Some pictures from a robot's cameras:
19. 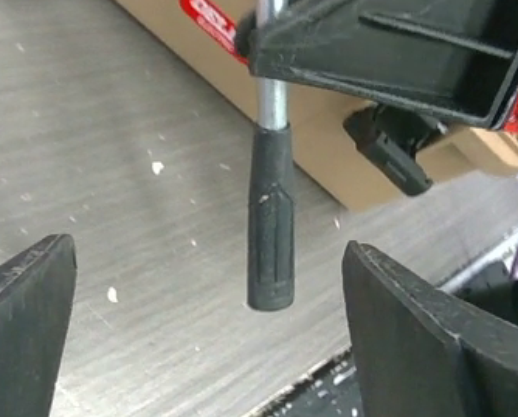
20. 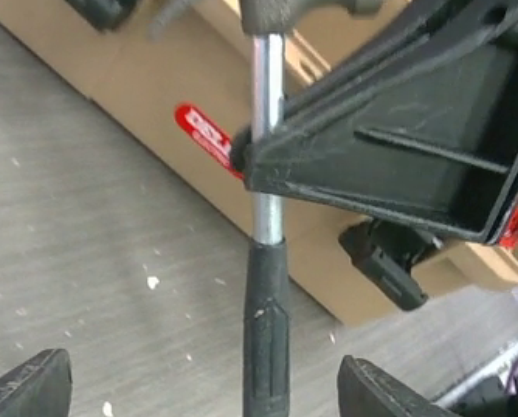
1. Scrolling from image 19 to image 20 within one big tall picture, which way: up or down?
up
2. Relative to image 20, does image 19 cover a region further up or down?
down
